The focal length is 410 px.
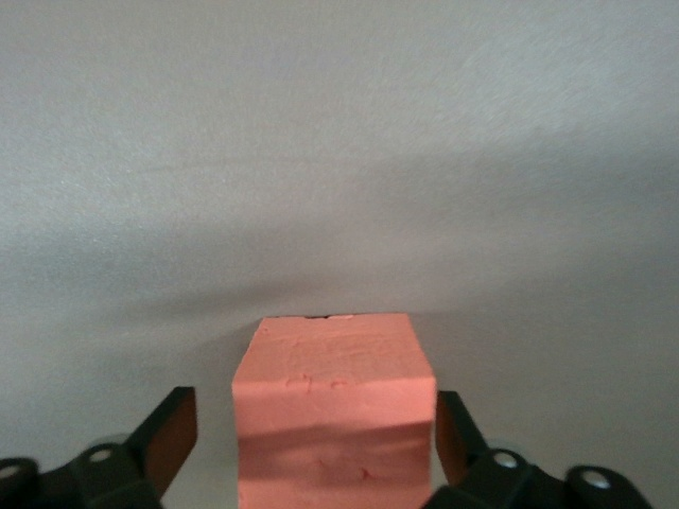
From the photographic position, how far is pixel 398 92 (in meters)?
0.16

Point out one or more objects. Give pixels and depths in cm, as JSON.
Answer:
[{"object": "orange block", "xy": [334, 414], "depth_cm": 11.7}]

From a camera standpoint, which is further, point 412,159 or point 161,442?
point 412,159

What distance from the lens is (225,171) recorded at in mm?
165

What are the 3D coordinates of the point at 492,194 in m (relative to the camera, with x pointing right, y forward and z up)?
(0.060, 0.165, 0.026)

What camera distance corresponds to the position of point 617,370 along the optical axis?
0.18 metres

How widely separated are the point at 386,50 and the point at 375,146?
36mm

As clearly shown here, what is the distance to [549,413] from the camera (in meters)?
0.18

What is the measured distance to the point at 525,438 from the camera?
0.18 meters

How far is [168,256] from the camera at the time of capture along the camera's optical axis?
0.17 meters

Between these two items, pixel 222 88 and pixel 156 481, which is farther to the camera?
pixel 222 88

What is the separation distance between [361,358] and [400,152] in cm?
8.2

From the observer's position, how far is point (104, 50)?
0.515ft

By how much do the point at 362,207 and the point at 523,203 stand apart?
65 mm

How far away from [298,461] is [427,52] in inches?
5.89

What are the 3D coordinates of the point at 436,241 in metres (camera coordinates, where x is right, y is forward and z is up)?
(0.038, 0.169, 0.007)

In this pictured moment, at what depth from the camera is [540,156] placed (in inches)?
6.39
